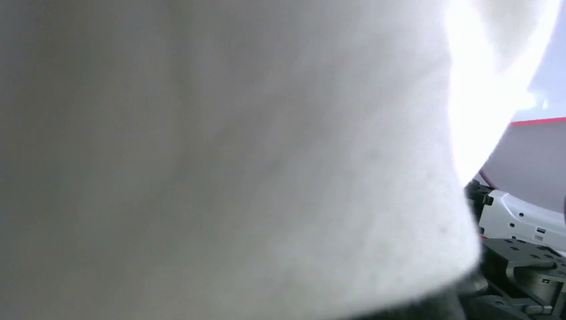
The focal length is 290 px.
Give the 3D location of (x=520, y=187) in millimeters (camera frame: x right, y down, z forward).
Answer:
(556, 56, 677)

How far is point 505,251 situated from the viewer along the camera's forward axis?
0.248 metres

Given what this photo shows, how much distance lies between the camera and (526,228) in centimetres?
38.8

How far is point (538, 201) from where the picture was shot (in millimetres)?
657

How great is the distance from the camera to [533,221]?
0.389m

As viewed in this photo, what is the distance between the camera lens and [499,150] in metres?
0.682

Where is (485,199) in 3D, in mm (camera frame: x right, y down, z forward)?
(297, 53, 425)

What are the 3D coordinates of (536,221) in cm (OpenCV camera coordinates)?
(34.1, 7.9, 38.8)

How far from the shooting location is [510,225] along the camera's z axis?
1.316 feet

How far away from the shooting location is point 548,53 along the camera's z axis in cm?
47.5

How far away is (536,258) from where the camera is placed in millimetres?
244

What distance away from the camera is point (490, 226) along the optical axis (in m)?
0.412

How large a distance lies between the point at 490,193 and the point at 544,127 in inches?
12.11
